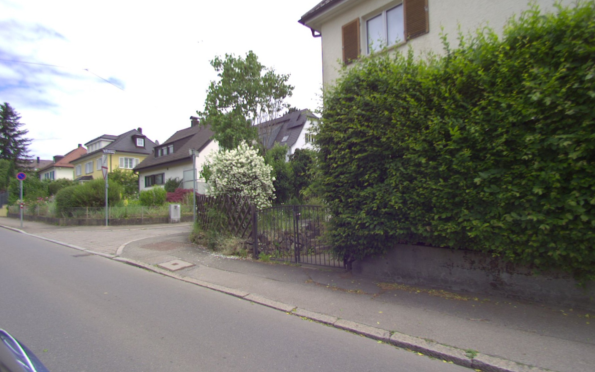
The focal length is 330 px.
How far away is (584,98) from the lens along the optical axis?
364 centimetres

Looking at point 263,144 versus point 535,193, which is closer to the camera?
point 535,193

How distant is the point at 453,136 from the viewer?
452 cm

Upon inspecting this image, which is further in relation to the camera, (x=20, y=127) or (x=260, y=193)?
(x=20, y=127)

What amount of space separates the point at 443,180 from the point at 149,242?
10.3 meters

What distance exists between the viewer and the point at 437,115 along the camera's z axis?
15.2ft

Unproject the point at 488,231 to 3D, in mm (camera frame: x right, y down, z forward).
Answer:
(2369, 547, 4187)

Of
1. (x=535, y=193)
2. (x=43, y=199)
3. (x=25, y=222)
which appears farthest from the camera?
(x=43, y=199)

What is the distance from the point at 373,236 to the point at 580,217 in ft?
8.04

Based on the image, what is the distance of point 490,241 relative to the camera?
423cm

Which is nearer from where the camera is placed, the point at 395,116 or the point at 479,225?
the point at 479,225

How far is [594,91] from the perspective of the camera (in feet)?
11.6

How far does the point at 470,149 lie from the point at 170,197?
2225cm

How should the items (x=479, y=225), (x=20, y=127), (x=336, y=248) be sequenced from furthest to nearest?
(x=20, y=127), (x=336, y=248), (x=479, y=225)

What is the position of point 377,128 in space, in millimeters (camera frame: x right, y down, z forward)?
(1238, -871, 5205)

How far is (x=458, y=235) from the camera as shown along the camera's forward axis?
4427mm

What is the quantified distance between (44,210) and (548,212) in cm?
2705

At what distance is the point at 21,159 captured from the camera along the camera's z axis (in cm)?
5997

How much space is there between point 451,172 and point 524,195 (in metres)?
0.84

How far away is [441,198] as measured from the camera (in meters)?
4.61

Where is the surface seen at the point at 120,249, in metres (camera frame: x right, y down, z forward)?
(-5.61, 1.95, 10.37)

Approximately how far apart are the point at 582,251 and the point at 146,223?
18968 mm

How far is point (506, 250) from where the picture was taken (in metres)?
4.23
